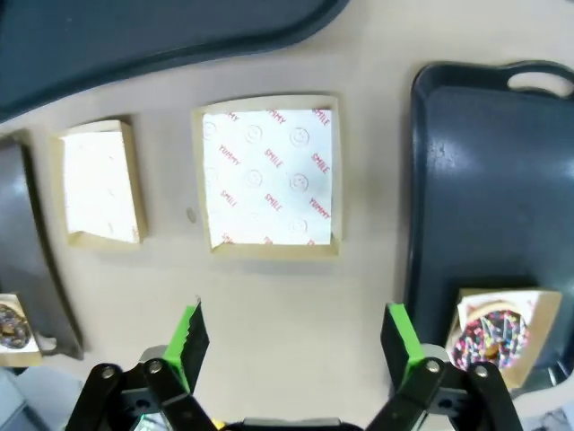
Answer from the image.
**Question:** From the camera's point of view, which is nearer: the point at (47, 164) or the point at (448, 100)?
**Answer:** The point at (448, 100).

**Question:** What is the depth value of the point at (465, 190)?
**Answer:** 27.9 cm.

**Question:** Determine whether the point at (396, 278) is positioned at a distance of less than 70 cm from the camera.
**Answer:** Yes.

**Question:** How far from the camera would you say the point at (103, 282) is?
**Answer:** 40.5 cm.

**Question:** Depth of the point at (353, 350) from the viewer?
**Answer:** 36.7 cm.

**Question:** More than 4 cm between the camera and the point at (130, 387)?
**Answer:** Yes.

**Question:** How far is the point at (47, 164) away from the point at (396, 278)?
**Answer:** 47.0 cm.

